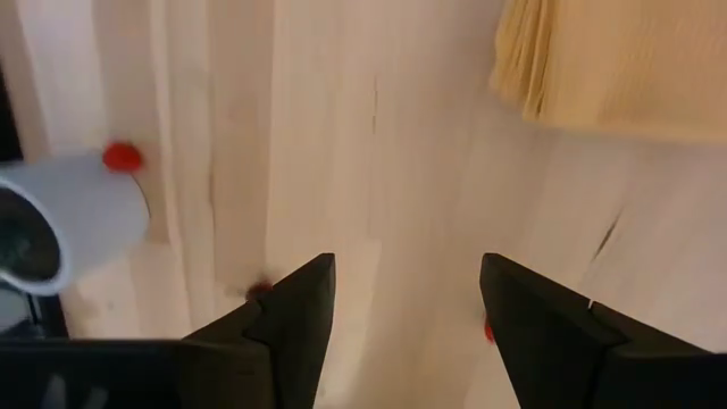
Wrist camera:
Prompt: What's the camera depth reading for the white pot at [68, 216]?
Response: 241 mm

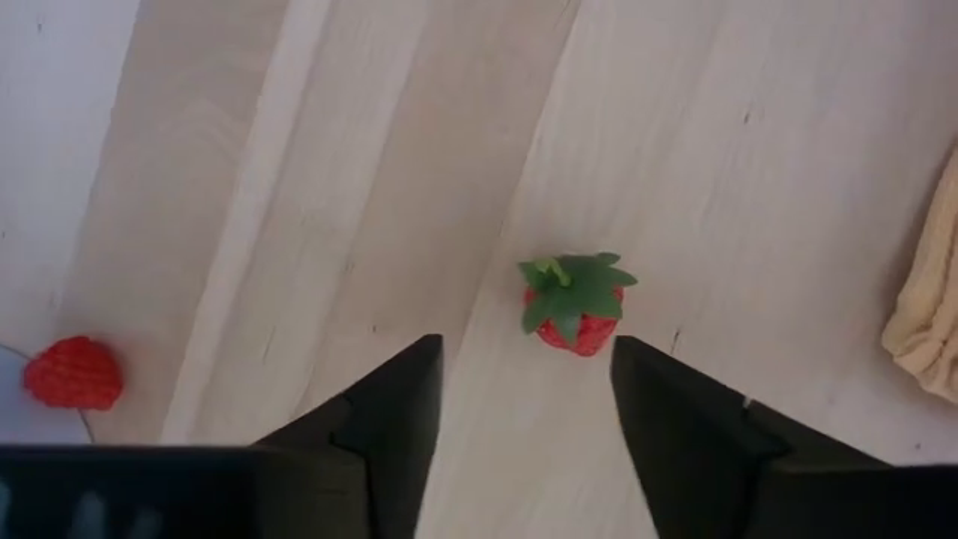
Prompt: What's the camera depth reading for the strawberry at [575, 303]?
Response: 146 mm

